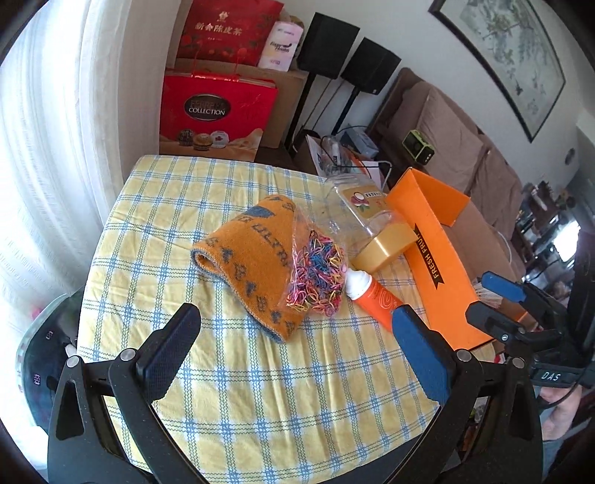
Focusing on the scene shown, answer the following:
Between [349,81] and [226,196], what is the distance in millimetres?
819

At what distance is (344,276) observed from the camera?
0.232 metres

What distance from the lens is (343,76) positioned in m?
0.759

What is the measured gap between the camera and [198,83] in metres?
0.404

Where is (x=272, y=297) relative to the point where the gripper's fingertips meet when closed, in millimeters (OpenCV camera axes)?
(-20, 15, 66)

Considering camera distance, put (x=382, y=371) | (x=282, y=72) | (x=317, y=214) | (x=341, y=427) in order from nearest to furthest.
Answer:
(x=341, y=427)
(x=382, y=371)
(x=317, y=214)
(x=282, y=72)

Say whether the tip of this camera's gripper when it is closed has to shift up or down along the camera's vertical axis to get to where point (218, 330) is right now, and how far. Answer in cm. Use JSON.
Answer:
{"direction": "down", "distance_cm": 4.5}

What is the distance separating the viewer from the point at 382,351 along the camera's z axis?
22.2 centimetres

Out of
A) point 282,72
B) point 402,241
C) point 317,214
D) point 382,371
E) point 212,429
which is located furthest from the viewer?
point 282,72

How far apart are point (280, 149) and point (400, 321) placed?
742mm

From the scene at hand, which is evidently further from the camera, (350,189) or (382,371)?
(350,189)

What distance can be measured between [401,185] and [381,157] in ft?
2.162

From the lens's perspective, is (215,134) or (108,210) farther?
(215,134)

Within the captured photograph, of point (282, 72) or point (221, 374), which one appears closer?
point (221, 374)

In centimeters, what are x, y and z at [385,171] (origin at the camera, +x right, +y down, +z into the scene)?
(36.8, -28.4, 86.6)

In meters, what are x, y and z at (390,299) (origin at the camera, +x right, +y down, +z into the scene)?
(0.108, 0.068, 0.239)

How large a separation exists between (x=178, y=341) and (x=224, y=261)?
0.310 ft

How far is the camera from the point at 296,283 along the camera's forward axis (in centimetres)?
19.9

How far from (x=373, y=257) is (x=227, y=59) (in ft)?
1.901

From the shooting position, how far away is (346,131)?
1075mm

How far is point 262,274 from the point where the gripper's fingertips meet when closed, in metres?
0.070

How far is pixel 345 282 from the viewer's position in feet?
0.756

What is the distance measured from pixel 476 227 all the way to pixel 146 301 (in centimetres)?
60.2

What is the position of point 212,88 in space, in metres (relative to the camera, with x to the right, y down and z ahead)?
(-0.194, -0.355, 0.426)

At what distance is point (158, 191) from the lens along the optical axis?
24.8cm

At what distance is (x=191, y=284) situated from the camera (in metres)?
0.197

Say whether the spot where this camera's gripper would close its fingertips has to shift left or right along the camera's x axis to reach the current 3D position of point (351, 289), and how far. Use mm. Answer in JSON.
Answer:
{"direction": "right", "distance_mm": 59}
